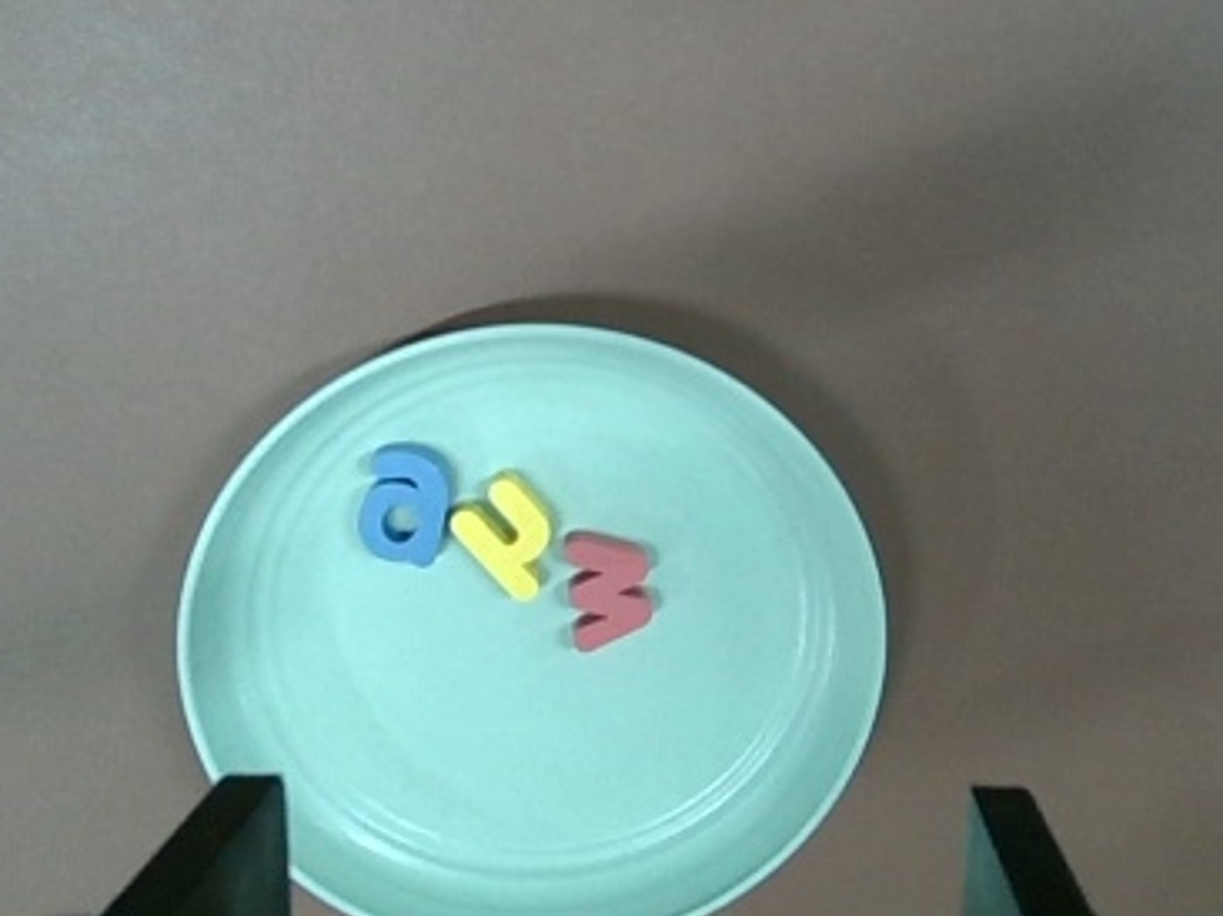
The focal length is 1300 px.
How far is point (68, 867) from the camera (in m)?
0.398
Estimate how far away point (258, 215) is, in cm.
35.1
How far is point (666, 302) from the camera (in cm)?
36.9
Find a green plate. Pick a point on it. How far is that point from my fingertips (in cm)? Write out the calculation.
Where the fingertips would meet: pixel (627, 861), depth ≈ 16.4 cm
Green plate: pixel (516, 793), depth ≈ 40.1 cm
Forward = object depth - fingertip depth = 40.1 - 16.4 = 23.7 cm
Right of the fingertips ≈ -4.9 cm
Down from the fingertips ≈ 6.9 cm
Total distance = √(forward² + right² + down²) = √(23.7² + (-4.9)² + 6.9²) = 25.2 cm
